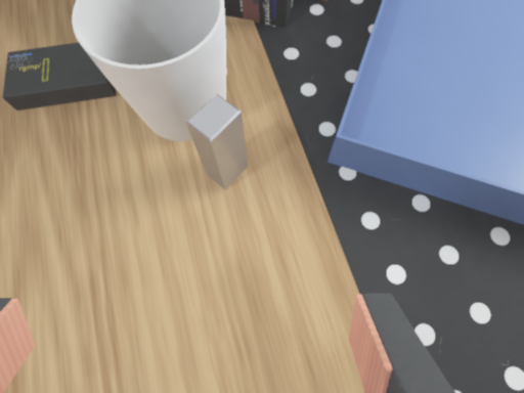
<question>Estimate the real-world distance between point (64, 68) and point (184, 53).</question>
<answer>approx. 5 inches</answer>
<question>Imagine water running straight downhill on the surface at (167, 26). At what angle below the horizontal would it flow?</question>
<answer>approx. 84 deg</answer>
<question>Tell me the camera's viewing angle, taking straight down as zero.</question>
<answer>approx. 21 deg</answer>
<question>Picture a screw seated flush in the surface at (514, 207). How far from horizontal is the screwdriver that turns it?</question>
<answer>approx. 0 deg</answer>
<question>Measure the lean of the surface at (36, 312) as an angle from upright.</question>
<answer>approx. 90 deg</answer>
